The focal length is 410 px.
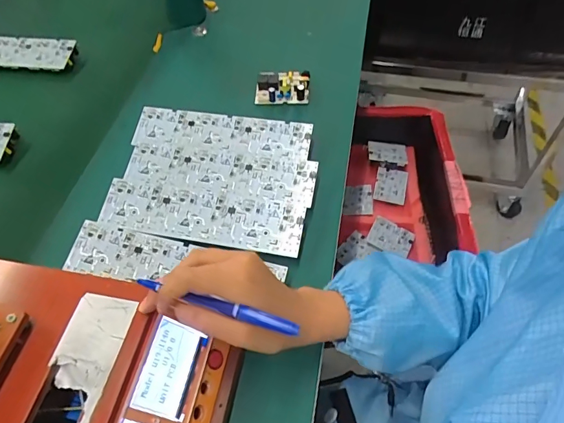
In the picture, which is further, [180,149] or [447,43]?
[447,43]

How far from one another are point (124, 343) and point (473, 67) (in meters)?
1.054

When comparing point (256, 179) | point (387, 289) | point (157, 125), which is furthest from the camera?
point (157, 125)

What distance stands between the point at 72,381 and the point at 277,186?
0.285 meters

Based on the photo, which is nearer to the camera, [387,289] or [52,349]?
[52,349]

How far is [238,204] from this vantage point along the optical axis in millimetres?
471

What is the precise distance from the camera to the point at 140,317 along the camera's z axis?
32.8 centimetres

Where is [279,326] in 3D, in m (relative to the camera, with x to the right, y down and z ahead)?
(-0.002, 0.084, 0.299)

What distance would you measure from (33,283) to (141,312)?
0.105m

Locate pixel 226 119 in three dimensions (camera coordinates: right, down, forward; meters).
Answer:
(-0.074, -0.123, 0.548)

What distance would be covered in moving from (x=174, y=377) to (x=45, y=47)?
0.627 meters

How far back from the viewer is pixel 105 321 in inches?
13.03

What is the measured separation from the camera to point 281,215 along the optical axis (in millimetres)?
462

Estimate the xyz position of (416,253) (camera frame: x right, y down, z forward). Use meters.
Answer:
(0.247, 0.078, 0.751)

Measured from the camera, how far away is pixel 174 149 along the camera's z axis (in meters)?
0.525

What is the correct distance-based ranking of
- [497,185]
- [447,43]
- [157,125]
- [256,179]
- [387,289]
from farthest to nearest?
[497,185] > [447,43] > [157,125] > [256,179] > [387,289]

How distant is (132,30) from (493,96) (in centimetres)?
132.6

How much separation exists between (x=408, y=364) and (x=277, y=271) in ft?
0.493

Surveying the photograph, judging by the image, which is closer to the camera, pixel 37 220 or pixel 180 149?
pixel 180 149

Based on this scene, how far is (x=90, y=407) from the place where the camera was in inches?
11.63

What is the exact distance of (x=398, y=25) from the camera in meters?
1.011

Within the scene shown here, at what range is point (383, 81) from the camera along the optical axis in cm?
154.8

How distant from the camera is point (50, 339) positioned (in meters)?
0.325
